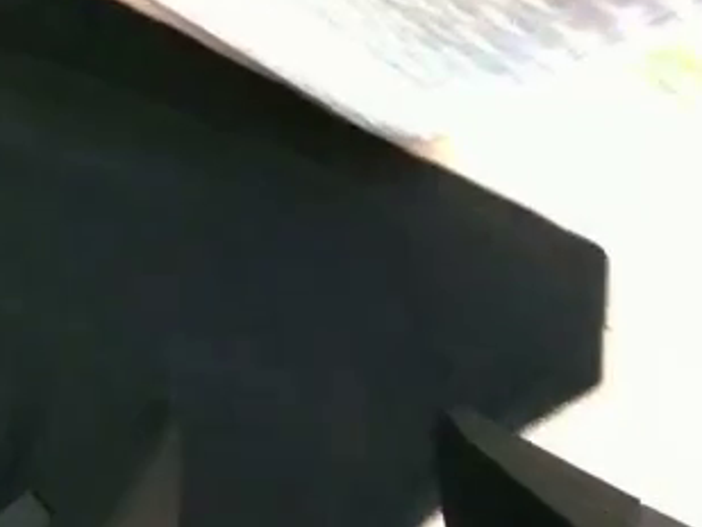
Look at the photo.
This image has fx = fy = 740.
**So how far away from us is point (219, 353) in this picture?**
about 16.7 cm

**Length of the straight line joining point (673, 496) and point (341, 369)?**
about 8.4 cm

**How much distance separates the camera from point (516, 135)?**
about 18.2 cm

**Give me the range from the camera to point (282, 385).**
about 16.8 cm

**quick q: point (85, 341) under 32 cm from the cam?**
yep

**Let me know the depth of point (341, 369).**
about 17.1 cm

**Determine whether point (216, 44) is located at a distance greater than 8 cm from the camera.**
yep

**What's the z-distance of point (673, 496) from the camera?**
about 18.2 cm

